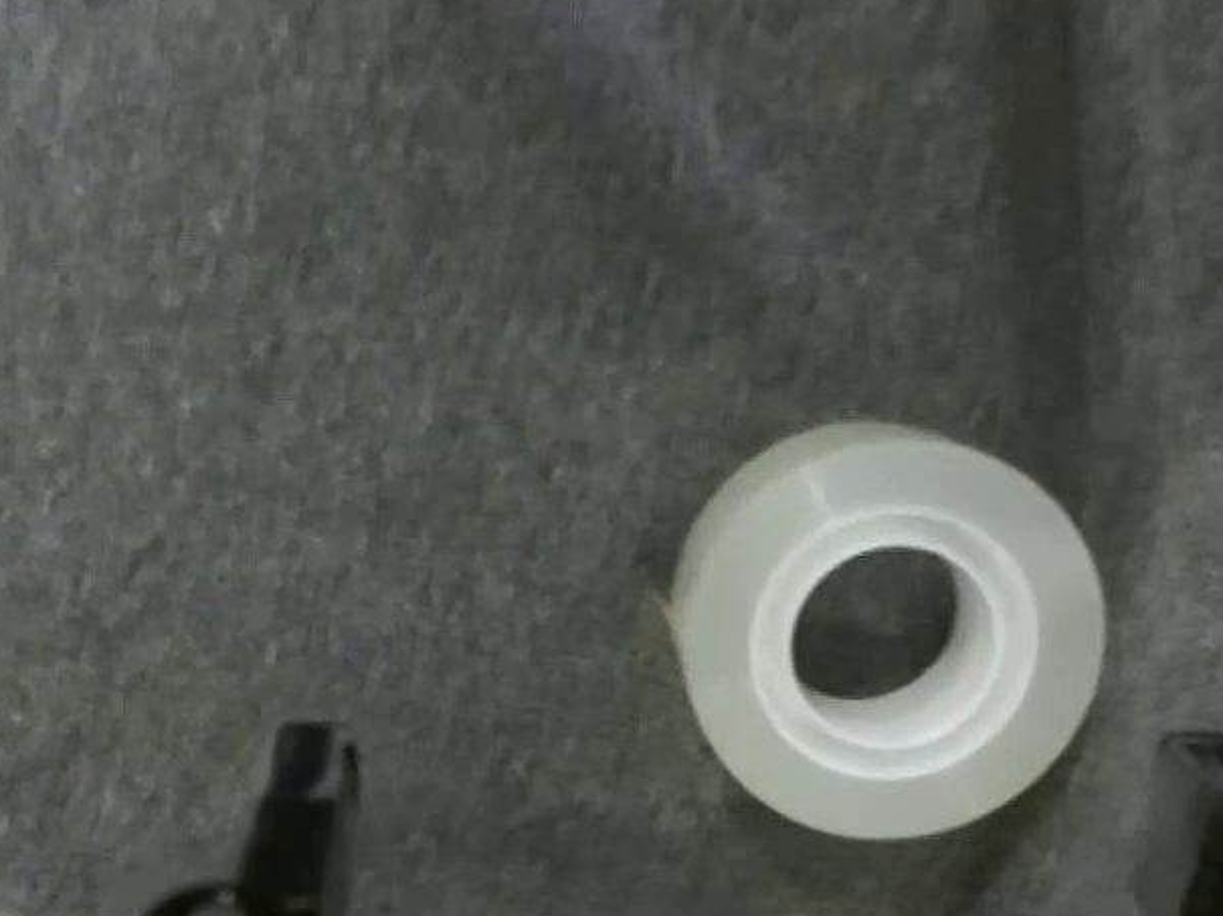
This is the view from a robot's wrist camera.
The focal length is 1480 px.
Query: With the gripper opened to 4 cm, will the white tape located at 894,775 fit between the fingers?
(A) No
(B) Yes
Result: (A) No
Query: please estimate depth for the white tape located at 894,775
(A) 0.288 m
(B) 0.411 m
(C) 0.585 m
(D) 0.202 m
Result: (D) 0.202 m
